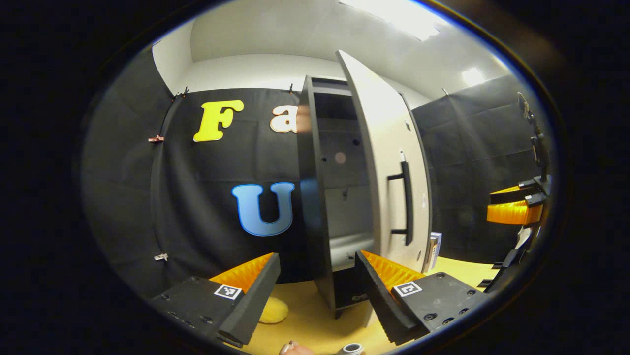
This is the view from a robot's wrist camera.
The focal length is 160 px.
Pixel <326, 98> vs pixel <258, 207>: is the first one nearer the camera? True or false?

true

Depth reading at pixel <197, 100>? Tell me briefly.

Along the camera's viewing axis, pixel <197, 100> is 69.3 centimetres out.

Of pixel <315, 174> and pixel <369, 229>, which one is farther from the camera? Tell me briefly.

From the camera's viewpoint, the farther of pixel <369, 229> and pixel <315, 174> is pixel <369, 229>.

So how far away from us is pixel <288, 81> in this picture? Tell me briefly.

The camera sees pixel <288, 81> at a depth of 86.6 centimetres.

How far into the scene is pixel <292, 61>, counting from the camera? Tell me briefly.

Pixel <292, 61> is at a depth of 88.5 centimetres.

